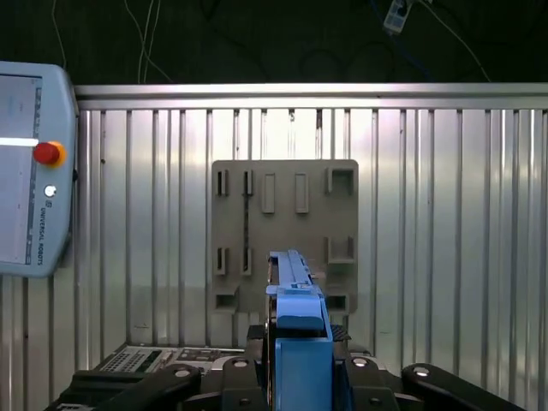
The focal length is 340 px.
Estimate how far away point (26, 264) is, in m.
0.471
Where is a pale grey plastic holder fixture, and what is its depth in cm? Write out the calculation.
Position in the image: (301, 201)
Opposite edges: (212, 236), (357, 237)
Apparent span = √((357 − 212)² + (237 − 236)²) = 145 px
Physical span ≈ 20.6 cm
Distance = focal length × physical span ÷ apparent span = 340 × 20.6 ÷ 145 = 48.3 cm
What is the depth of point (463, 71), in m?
1.294
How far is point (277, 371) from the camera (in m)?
0.124
